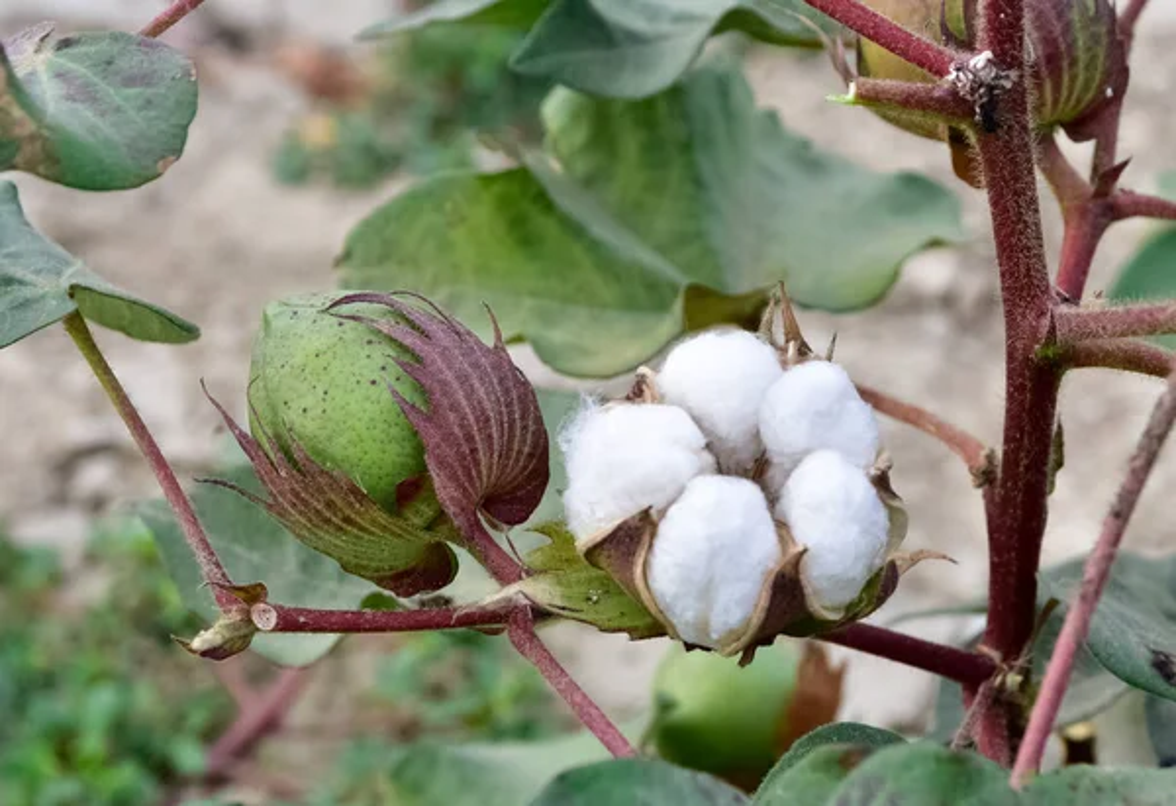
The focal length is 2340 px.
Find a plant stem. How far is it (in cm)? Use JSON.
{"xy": [155, 465], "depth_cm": 41.6}
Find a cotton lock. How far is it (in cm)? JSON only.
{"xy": [712, 559], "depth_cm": 37.3}
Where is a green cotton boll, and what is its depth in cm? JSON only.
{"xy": [340, 397], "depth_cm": 40.2}
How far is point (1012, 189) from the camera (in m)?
0.399
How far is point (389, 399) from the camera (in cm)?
40.2
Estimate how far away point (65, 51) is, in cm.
42.8
